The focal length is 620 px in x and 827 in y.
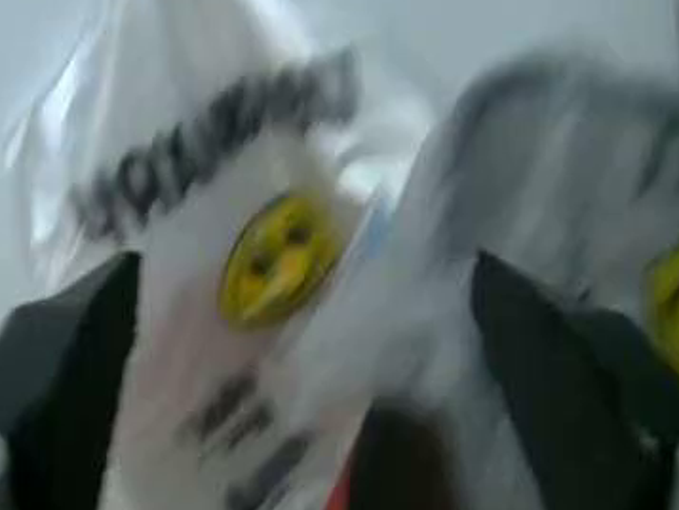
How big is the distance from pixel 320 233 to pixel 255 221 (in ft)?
0.158

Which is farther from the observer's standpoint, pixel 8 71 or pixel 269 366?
pixel 269 366

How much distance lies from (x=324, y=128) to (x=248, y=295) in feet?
0.351

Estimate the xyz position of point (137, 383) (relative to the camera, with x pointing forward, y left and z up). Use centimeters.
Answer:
(39.8, 13.5, -6.5)

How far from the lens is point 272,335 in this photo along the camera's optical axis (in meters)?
0.449

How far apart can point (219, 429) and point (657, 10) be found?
19.69 inches

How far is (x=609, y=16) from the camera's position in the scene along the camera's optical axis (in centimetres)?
60.9

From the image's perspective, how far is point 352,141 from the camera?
1.250ft

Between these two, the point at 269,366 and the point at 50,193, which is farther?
the point at 269,366

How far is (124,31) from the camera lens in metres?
0.372

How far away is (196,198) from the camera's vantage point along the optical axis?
0.401 meters

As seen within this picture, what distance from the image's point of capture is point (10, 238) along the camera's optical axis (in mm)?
357

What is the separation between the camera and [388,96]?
1.263ft

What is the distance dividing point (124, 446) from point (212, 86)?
7.55 inches

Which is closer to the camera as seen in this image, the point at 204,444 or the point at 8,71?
the point at 8,71

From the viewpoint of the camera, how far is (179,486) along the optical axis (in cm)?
42.9

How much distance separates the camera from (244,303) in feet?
1.403

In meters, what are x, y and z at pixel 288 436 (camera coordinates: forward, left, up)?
(0.479, 0.041, -0.107)

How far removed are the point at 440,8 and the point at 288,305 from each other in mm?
222

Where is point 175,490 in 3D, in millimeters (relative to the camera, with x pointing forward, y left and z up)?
(427, 118, -127)

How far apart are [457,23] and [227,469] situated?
0.325m
